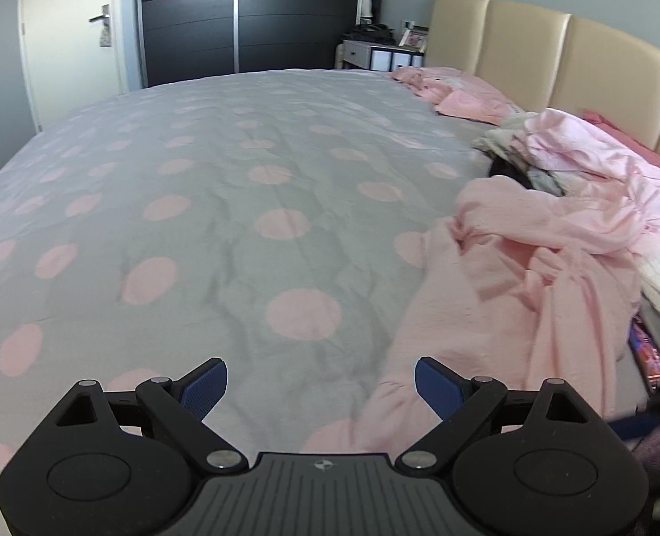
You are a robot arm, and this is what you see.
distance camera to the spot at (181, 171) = 21.1 inches
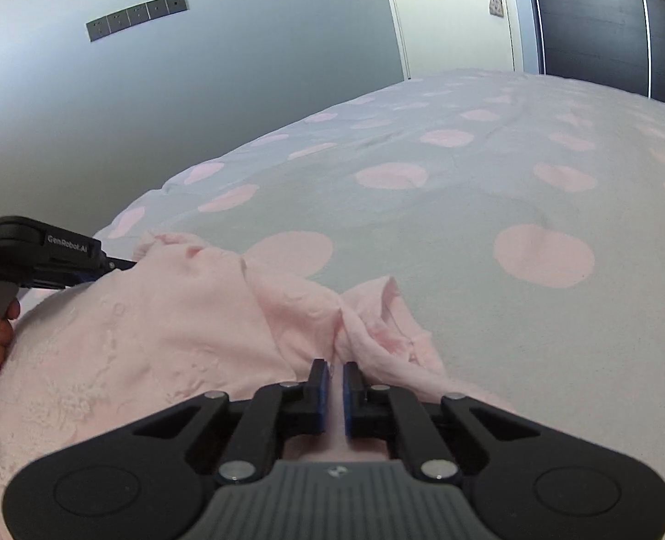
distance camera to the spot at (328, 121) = 24.3 inches
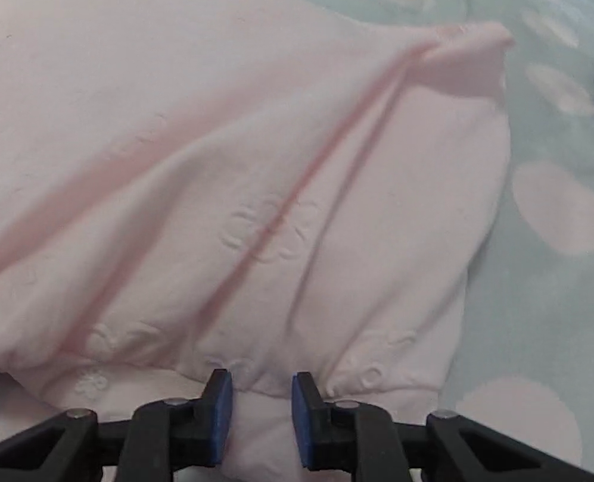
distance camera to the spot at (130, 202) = 5.6 inches
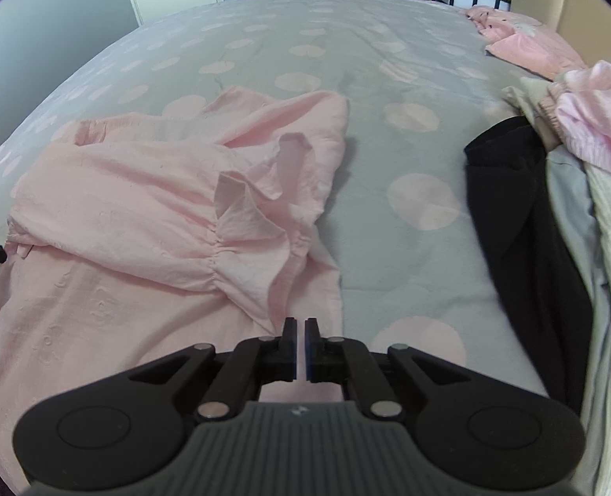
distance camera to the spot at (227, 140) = 10.6 inches
